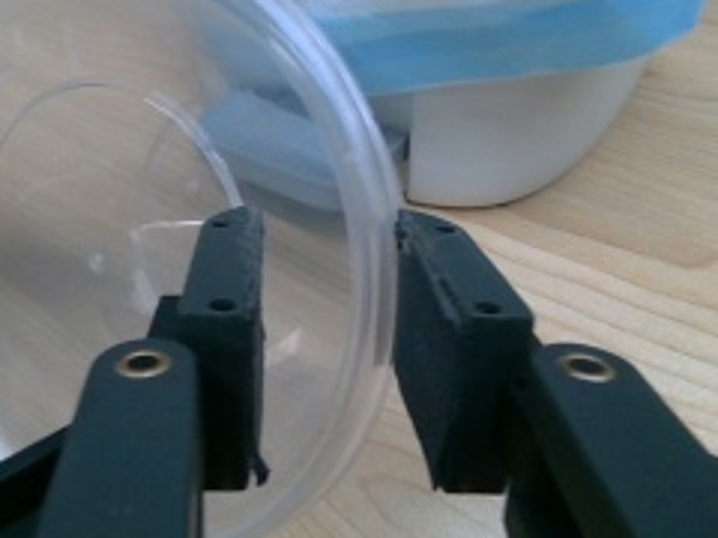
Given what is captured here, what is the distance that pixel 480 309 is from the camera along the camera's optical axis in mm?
78

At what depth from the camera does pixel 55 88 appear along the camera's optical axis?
0.424 ft

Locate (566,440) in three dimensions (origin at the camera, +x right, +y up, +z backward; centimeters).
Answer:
(1.9, -1.6, -6.5)

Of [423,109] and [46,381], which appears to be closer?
[46,381]

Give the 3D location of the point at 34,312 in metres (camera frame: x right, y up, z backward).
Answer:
(-0.081, -0.011, -0.154)

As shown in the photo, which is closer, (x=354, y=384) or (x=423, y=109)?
(x=354, y=384)

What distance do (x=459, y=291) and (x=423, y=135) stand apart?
131 millimetres

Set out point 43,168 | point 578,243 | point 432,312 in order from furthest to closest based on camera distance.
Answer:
1. point 578,243
2. point 43,168
3. point 432,312

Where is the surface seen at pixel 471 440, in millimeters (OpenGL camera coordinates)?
(13, -21, -81)

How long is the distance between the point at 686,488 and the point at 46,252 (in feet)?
0.462

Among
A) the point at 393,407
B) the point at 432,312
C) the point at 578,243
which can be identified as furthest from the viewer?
the point at 578,243

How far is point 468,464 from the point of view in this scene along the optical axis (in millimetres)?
82

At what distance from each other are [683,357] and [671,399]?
1.5cm

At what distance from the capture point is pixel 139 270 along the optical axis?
6.31 inches

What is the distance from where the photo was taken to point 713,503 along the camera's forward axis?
5.7 cm

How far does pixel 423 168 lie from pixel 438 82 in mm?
44

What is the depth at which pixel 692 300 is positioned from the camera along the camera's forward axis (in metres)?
0.210

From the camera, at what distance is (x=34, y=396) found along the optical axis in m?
0.158

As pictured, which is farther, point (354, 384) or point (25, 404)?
point (25, 404)

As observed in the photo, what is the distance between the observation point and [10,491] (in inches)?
2.32

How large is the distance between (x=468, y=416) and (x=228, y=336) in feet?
0.098

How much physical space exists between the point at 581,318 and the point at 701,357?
0.032 meters

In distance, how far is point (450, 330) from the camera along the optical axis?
78mm
